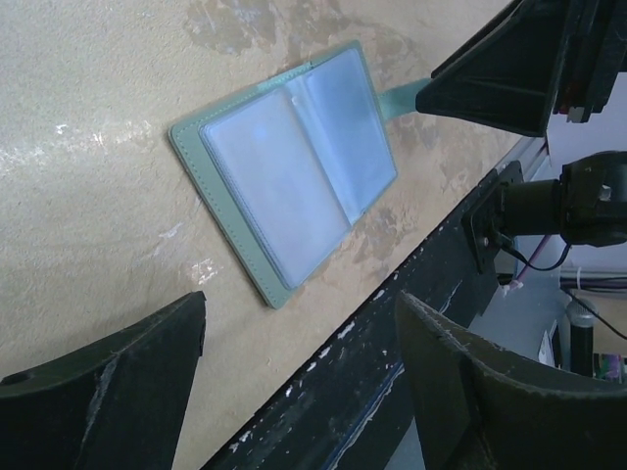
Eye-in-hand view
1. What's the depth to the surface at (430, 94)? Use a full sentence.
The depth at the surface at (430, 94) is 0.239 m.
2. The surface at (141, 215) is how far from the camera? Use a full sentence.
The estimated depth of the surface at (141, 215) from the camera is 0.157 m.
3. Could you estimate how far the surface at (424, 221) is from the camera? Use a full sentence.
The camera's distance to the surface at (424, 221) comes out to 0.338 m.
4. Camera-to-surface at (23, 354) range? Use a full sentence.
Relative to the camera, the surface at (23, 354) sits at a depth of 0.127 m.
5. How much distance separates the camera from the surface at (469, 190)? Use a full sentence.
The range from the camera to the surface at (469, 190) is 0.418 m.
